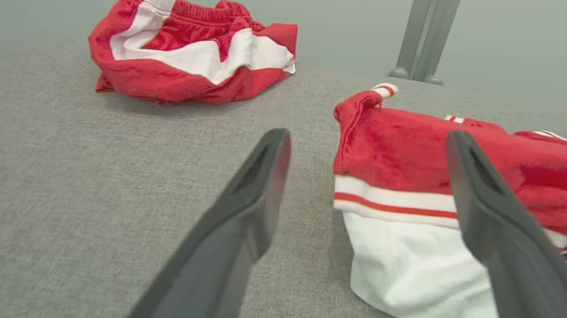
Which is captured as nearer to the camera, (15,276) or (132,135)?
(15,276)

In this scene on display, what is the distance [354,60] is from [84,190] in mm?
578

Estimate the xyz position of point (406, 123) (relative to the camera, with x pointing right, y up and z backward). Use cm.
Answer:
(6.7, 2.0, -20.7)

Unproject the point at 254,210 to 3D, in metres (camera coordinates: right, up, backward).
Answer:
(-0.005, -0.010, -0.082)

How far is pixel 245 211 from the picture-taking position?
0.08 metres

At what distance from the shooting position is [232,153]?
28.5 centimetres

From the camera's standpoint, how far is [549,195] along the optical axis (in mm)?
204

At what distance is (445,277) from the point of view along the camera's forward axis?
7.64 inches

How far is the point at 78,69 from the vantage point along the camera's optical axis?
14.46 inches

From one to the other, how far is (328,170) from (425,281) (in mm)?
108

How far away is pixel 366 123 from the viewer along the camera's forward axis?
205mm

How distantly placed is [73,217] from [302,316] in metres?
0.14

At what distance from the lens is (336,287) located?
21.1 cm

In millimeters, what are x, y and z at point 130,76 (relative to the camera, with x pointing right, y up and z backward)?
(-107, 60, -294)

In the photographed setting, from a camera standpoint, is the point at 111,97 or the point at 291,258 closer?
the point at 291,258

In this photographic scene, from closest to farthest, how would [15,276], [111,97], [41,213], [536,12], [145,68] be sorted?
1. [15,276]
2. [41,213]
3. [145,68]
4. [111,97]
5. [536,12]

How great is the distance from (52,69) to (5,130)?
0.09 metres

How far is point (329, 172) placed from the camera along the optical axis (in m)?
0.28

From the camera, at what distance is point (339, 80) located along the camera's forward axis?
399 millimetres

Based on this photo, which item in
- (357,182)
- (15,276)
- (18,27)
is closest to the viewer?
(357,182)

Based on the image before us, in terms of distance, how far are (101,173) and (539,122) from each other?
1.285 feet

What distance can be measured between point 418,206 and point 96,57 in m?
0.24

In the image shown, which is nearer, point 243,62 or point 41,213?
point 41,213
